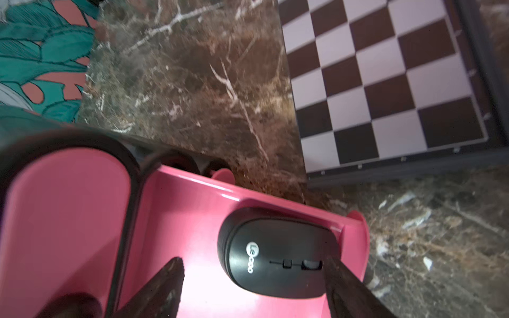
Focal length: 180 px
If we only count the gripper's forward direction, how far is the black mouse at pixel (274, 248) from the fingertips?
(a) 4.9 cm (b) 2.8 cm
(b)
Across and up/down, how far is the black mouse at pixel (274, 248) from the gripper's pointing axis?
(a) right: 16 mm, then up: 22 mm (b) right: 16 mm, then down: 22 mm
(b)
